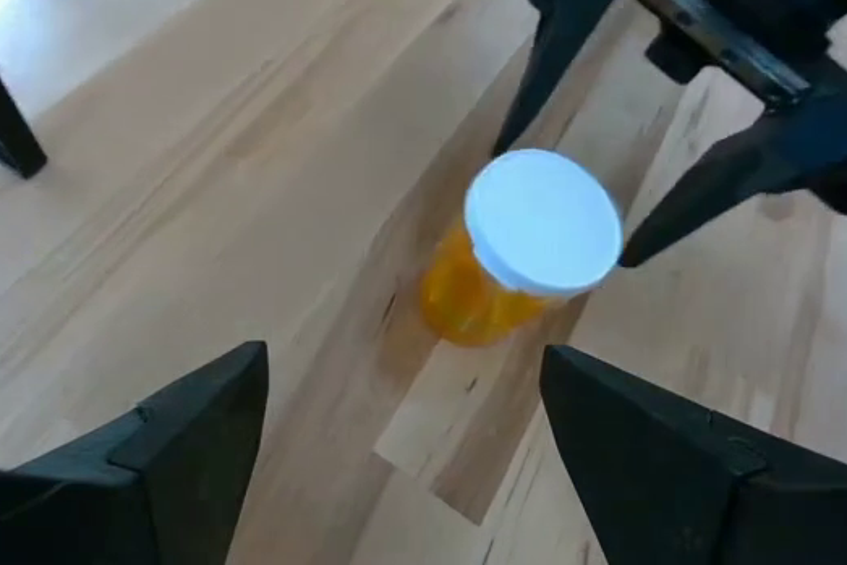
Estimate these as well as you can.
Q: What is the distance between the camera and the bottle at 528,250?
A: 13.9 centimeters
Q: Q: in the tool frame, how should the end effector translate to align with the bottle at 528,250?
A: 3.2 centimeters to the right, then 1.5 centimeters up
